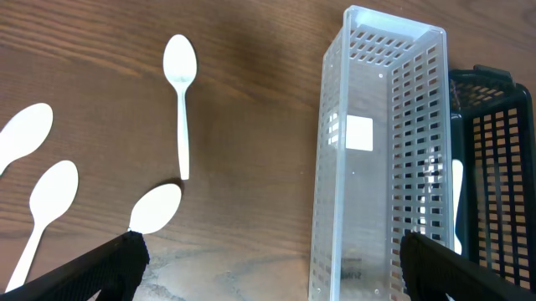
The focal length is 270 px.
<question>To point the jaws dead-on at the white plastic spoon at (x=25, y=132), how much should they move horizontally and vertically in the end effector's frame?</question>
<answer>left by 10.0 in; down by 1.3 in</answer>
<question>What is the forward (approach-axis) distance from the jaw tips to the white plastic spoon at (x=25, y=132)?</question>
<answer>roughly 7.4 in</answer>
